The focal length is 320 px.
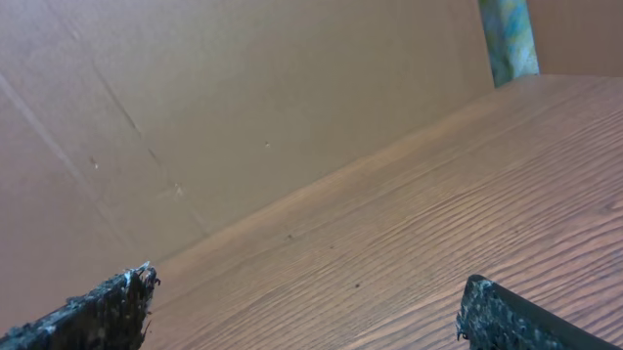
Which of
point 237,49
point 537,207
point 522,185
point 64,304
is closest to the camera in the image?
point 537,207

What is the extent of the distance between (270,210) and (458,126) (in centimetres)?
38.3

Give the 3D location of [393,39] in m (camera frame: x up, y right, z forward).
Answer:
(0.252, 0.153, 0.588)

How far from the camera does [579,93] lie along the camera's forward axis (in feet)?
1.615

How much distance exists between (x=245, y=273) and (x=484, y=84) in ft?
1.929

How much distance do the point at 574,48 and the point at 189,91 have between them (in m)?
0.666

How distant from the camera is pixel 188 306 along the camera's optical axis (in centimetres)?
45.8

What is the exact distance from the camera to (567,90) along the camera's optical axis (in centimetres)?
51.3

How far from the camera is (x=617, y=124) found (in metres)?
0.391

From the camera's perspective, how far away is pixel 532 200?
0.345 metres

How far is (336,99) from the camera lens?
60.5 cm

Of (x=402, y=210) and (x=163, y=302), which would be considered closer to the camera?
(x=402, y=210)

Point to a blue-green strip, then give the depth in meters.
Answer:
(508,38), 0.627 meters

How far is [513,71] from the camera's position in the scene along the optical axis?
65.1 cm

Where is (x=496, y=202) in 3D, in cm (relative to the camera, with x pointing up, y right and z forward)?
(-3.2, 21.4, 36.7)

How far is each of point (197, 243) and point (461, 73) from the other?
628 millimetres

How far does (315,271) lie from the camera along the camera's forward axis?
403mm

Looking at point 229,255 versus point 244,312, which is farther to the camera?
point 229,255
